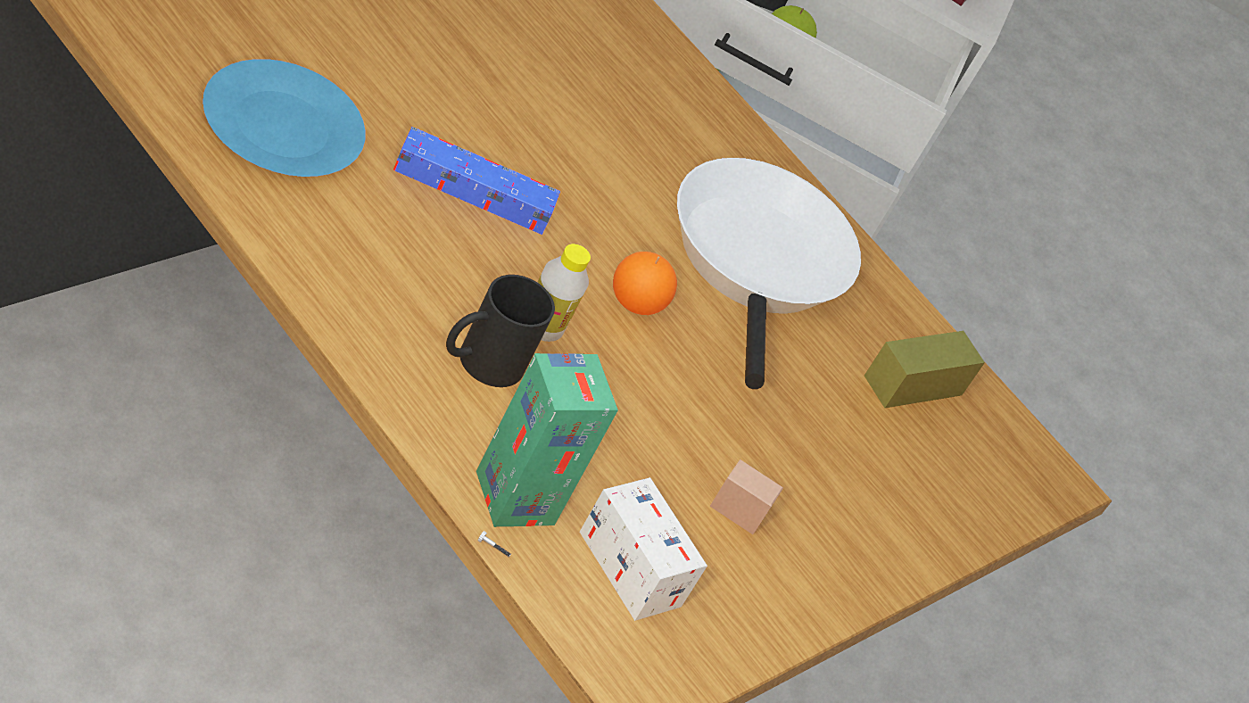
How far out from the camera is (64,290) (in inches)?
145.70

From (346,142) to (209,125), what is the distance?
15.8cm

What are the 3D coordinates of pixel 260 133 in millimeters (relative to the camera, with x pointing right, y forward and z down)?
(-415, 2756, -249)

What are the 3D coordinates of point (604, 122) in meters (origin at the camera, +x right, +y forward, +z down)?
(-0.025, 2.999, -0.284)

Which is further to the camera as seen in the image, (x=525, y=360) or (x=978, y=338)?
(x=978, y=338)

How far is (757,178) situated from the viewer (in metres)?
2.989

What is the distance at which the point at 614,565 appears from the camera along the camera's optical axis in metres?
2.489

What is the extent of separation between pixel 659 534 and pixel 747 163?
2.204 feet

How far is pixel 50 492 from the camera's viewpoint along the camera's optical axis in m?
3.439

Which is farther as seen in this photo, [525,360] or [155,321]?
[155,321]

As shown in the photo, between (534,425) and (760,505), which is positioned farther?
(760,505)

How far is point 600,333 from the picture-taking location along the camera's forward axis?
2.744 metres

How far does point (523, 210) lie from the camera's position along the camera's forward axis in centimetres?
279.9

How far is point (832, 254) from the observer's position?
2.963 meters

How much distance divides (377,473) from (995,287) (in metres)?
1.404

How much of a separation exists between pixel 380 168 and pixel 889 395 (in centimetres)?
64.9

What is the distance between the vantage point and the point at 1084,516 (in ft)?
9.311
